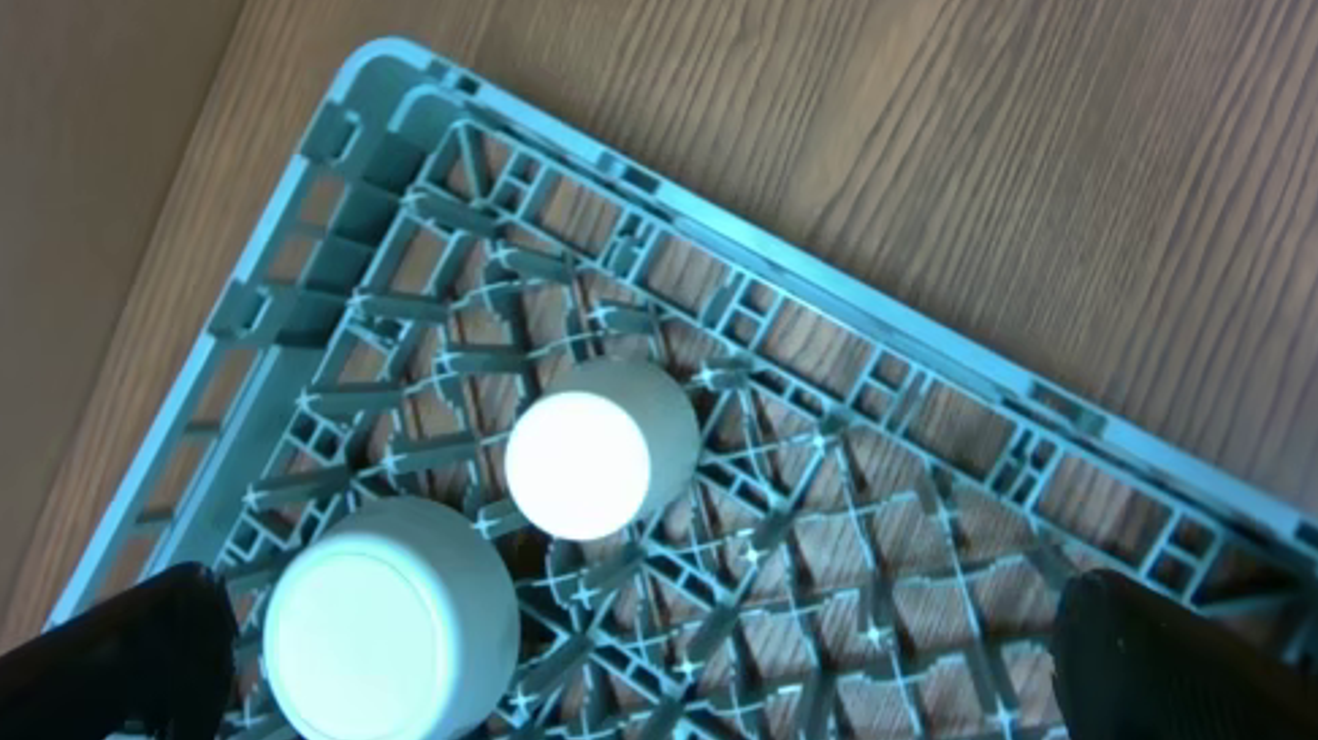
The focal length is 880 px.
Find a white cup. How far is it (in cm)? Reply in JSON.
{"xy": [391, 624], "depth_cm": 38.0}
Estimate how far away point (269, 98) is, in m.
0.543
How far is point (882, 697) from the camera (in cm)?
41.1
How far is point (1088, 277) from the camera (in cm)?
41.1
